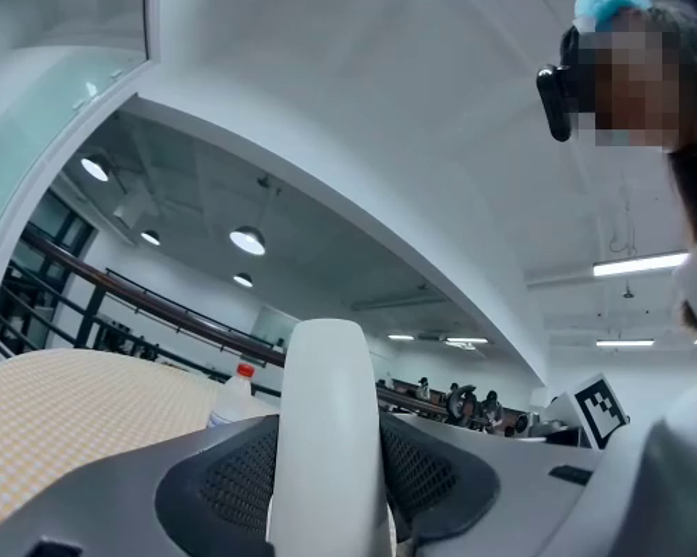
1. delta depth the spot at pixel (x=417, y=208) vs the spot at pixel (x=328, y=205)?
0.39m
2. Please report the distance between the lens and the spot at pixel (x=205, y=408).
0.48m
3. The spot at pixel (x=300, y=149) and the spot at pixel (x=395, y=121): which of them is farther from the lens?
the spot at pixel (x=395, y=121)
